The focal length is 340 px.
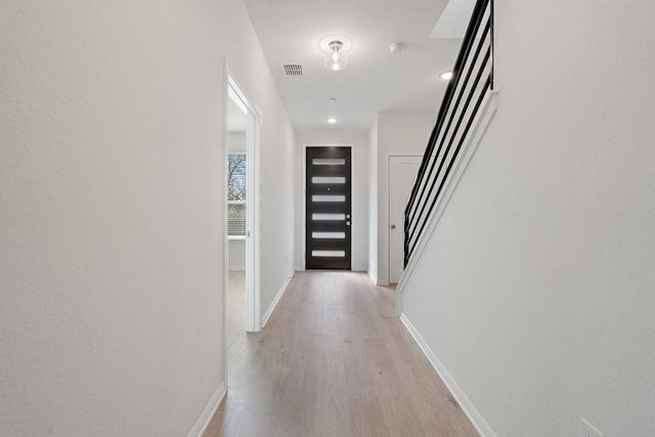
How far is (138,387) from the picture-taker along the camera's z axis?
1.12 meters

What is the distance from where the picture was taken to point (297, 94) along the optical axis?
4.28 meters

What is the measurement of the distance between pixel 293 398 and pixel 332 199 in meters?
4.53

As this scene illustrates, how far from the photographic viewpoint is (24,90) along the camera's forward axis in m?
0.70

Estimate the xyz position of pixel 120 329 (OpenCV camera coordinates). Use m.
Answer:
(-0.61, 0.33, 1.02)

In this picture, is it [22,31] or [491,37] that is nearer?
[22,31]

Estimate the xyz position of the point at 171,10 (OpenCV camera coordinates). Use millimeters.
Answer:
(-605, -805, 1331)

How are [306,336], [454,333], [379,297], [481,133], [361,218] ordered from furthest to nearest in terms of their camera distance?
[361,218]
[379,297]
[306,336]
[454,333]
[481,133]

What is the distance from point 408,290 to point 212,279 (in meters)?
2.04

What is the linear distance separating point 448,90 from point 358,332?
2.14 m

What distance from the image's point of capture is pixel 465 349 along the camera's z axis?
6.36 ft

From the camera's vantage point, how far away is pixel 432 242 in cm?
259

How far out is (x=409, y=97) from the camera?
175 inches

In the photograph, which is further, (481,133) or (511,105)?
(481,133)

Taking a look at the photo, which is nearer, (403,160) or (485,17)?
(485,17)

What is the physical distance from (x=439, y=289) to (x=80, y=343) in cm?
211

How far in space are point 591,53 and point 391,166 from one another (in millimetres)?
4170

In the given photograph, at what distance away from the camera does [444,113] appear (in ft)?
7.93

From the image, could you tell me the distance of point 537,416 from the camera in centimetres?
126

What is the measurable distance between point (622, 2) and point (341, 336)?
273 centimetres

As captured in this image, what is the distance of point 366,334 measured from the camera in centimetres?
309

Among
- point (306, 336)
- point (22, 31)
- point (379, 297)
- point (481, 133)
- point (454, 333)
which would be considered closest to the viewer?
point (22, 31)

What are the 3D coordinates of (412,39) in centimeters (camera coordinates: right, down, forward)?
(73, -153, 293)
